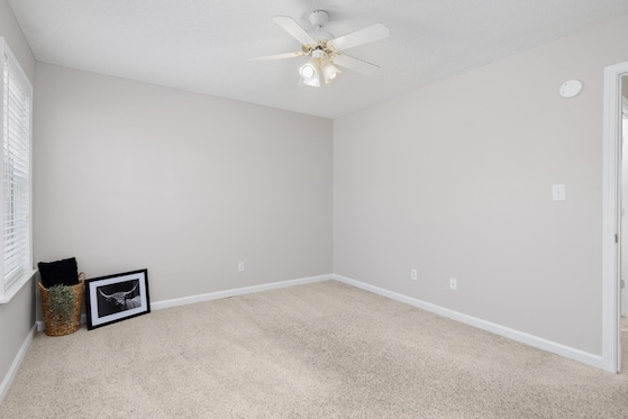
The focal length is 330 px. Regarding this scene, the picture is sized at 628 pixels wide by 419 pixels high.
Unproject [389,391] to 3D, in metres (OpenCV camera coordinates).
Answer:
(0.46, 1.12, 2.07)

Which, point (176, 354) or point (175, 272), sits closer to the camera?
point (176, 354)

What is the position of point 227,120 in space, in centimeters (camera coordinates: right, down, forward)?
(-105, -107, 395)

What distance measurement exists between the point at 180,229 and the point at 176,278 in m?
0.54

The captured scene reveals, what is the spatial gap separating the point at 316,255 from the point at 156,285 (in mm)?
2141

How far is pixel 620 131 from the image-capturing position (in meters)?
2.34

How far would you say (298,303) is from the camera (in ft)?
12.4

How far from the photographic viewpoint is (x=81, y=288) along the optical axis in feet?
9.41

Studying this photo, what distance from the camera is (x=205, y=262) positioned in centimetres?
384

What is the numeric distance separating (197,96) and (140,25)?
1443mm

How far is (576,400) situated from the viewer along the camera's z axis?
2.01 metres

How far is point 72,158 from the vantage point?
304cm

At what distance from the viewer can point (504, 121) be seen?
292 cm

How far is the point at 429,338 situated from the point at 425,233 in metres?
1.16

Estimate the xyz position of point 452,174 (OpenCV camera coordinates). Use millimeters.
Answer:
(1376, -349, 3355)

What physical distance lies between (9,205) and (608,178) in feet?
13.8

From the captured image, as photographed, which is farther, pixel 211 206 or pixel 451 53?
pixel 211 206

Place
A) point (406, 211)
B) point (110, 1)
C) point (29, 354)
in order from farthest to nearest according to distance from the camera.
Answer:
1. point (406, 211)
2. point (29, 354)
3. point (110, 1)

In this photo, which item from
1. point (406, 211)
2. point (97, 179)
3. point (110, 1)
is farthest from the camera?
point (406, 211)

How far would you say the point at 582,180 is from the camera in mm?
2483

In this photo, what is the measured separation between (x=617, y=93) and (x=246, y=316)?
3491mm

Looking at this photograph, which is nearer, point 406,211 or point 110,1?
point 110,1

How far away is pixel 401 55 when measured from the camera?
9.29ft
